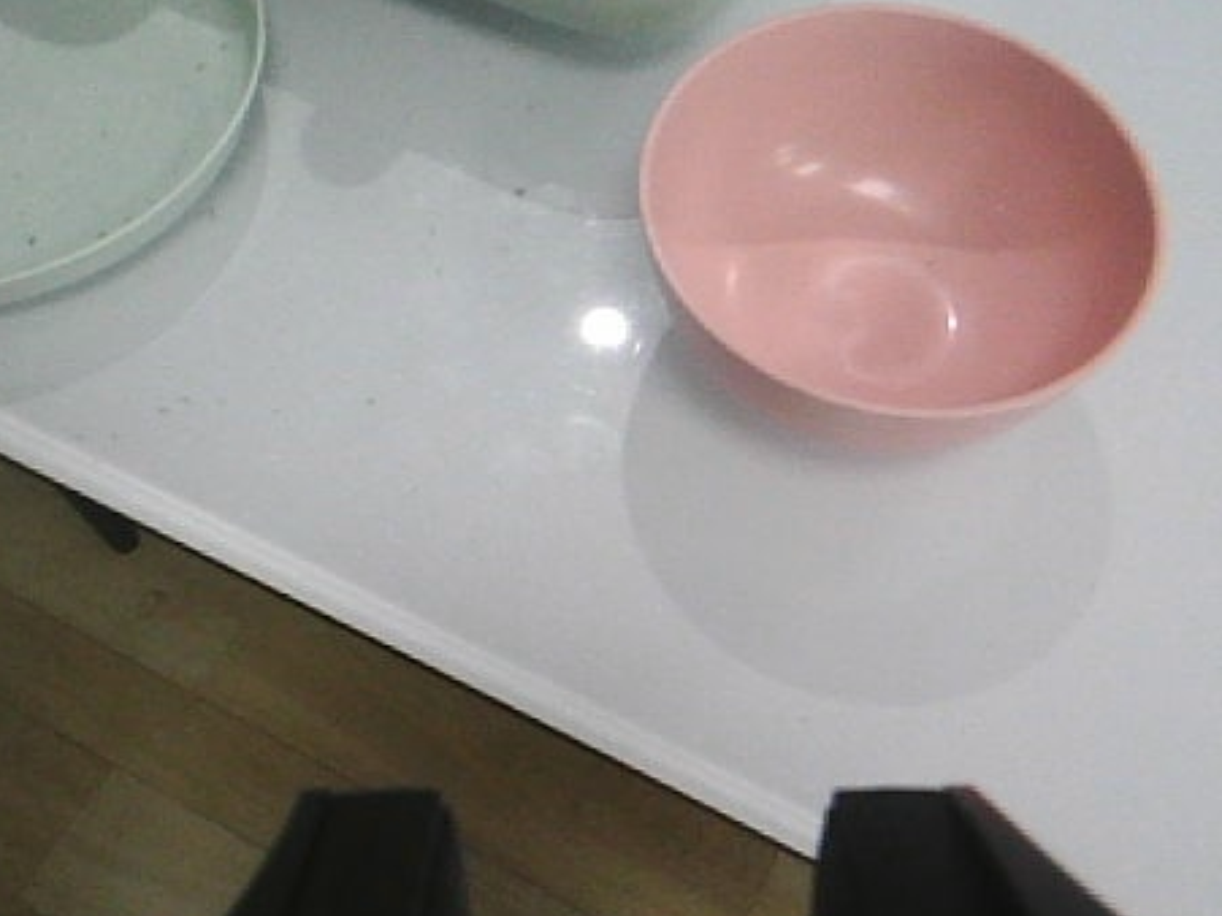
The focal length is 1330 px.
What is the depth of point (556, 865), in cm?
109.4
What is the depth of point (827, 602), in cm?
35.9
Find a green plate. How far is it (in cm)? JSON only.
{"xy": [1, 93], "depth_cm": 41.5}
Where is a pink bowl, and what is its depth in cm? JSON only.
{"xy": [898, 210], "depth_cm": 40.2}
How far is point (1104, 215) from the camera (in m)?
0.369
